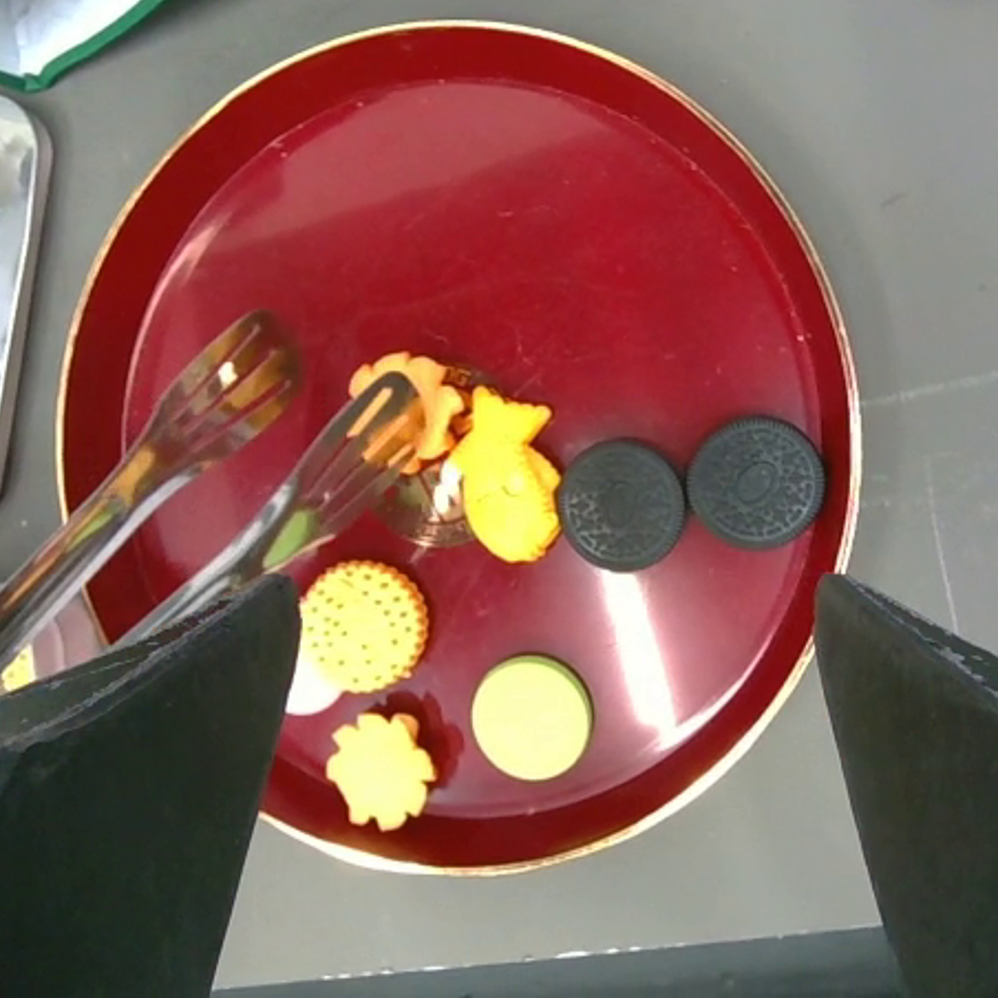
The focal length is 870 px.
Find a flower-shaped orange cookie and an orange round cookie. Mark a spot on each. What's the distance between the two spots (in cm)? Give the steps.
Flower-shaped orange cookie: at (383, 771), depth ~ 32.2 cm
Orange round cookie: at (363, 612), depth ~ 32.1 cm
Gap in the image plane ~ 6.0 cm
Depth gap = 32.2 - 32.1 = 0.1 cm
Straight-line distance = sqrt(gap in the image plane**2 + depth gap**2) = sqrt(6.0**2 + 0.1**2) = 6.0 cm
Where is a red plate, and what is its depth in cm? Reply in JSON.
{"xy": [500, 202], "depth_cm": 31.8}
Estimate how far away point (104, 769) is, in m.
0.086
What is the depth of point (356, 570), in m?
0.322
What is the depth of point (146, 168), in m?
0.354
